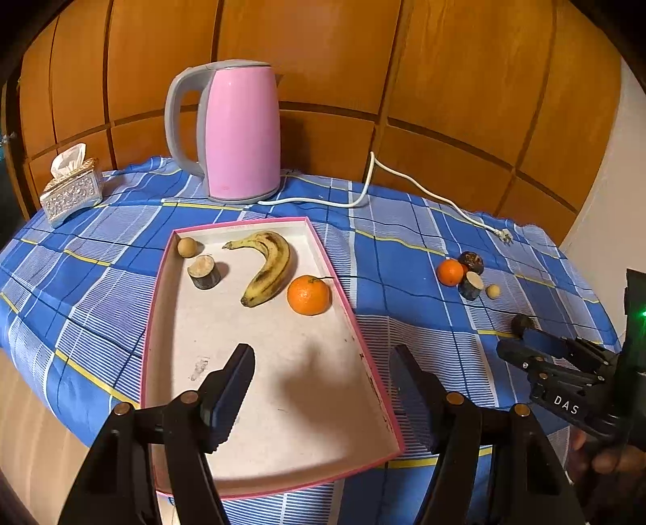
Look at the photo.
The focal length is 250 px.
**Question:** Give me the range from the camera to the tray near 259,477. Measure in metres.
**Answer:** 0.136

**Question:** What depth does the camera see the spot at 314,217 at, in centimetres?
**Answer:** 37.9

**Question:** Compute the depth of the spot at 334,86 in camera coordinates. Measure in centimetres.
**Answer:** 39.1

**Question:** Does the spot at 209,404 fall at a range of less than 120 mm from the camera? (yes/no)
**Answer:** Yes

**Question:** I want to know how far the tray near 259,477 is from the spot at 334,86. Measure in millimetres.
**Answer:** 601

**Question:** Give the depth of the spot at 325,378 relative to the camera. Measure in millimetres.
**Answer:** 204

